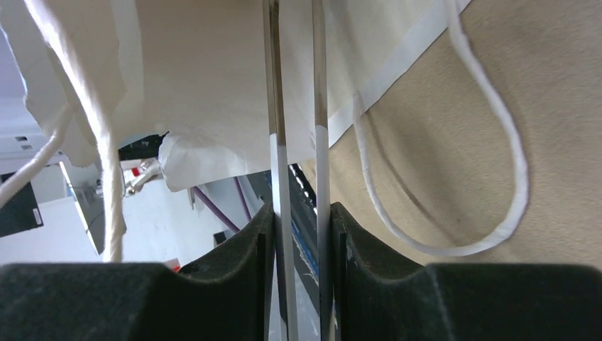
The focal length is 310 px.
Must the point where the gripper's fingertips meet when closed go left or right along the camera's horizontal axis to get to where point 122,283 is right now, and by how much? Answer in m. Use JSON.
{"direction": "left", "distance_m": 0.019}

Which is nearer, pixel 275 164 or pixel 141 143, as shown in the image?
pixel 275 164

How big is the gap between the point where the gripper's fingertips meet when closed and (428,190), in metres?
0.064

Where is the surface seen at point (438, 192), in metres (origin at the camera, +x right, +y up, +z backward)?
(0.064, -0.009, -0.149)

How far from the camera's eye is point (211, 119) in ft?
0.630

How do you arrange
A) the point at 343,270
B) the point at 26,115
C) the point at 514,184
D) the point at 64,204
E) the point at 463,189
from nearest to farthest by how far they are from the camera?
the point at 343,270, the point at 514,184, the point at 463,189, the point at 26,115, the point at 64,204

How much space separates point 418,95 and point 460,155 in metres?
0.034

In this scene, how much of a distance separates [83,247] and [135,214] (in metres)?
0.495

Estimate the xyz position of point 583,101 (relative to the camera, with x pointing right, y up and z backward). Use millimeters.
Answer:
(83, 22, -91)

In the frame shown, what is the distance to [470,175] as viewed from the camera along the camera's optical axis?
13.1 cm

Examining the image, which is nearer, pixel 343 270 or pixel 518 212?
pixel 343 270

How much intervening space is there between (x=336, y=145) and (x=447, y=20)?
113 millimetres

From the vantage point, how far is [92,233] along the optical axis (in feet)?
3.642

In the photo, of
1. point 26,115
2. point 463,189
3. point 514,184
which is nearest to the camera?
point 514,184

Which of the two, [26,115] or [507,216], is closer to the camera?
[507,216]

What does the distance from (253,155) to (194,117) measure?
4.4 cm

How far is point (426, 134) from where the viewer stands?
0.480 feet

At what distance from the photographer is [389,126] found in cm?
16.7

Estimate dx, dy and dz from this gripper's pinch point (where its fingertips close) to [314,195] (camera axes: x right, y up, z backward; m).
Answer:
(0.009, -0.003, -0.124)

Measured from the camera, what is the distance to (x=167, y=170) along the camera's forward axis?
0.191m

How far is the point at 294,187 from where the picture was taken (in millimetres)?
301

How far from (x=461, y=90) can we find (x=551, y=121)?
0.114ft

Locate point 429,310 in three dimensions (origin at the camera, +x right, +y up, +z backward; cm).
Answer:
(1.4, -1.6, -3.5)

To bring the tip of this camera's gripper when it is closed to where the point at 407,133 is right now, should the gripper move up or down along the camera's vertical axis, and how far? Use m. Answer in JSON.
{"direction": "up", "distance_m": 0.037}

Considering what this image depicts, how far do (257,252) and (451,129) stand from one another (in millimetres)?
100

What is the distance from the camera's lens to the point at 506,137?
0.372ft

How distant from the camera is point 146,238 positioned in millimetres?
2638
